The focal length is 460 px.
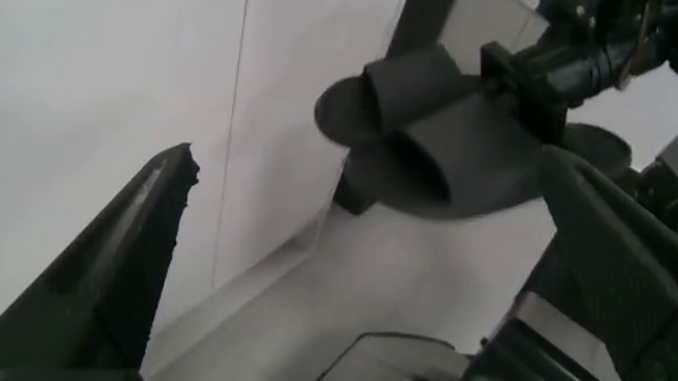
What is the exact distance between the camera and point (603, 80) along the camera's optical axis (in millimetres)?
386

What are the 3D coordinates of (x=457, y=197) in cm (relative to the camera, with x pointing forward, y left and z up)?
(32.2, -8.3, -0.5)

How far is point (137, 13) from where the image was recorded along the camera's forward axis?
31.1 centimetres

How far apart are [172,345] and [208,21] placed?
0.58m

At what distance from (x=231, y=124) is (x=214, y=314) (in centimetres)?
47.5

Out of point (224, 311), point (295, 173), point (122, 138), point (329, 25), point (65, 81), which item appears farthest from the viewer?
point (224, 311)

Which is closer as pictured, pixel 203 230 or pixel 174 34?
pixel 174 34

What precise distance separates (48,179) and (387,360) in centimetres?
61.0

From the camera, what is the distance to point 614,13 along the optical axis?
0.35 meters

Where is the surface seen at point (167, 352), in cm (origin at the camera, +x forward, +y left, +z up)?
(75.0, 28.4, -26.6)

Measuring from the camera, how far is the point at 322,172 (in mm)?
771

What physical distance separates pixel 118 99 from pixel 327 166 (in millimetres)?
463

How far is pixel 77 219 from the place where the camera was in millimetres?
375

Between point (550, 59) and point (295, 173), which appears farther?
point (295, 173)

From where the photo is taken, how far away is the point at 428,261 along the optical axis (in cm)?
110.6

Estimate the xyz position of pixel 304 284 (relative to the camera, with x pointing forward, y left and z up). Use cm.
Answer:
(95.6, 7.5, -19.4)

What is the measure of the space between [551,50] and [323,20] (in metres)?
0.24

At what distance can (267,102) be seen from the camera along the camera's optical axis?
51.0cm

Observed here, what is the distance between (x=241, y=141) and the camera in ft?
1.68

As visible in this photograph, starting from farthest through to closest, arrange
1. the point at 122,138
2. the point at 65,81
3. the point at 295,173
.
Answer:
the point at 295,173 → the point at 122,138 → the point at 65,81

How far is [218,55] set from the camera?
0.40 metres

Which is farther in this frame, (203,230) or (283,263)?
(283,263)

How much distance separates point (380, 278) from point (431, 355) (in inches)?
10.46
